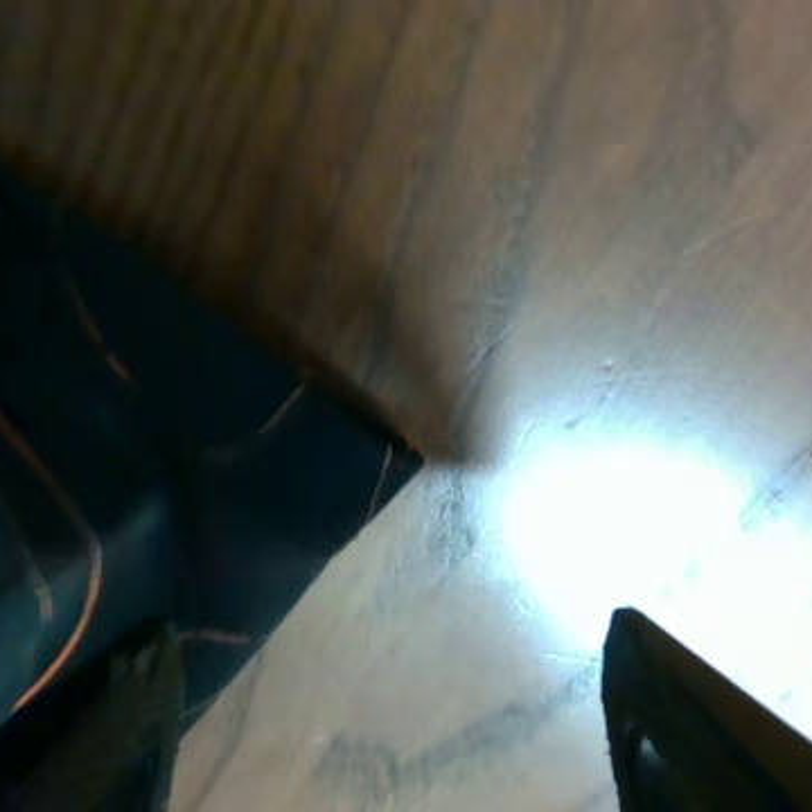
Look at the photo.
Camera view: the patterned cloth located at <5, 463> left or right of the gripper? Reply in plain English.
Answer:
From what I can see, left.
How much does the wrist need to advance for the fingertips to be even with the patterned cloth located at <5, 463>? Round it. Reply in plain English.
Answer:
1 in.
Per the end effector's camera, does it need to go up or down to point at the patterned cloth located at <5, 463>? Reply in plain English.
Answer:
Head up to aim at the patterned cloth located at <5, 463>.
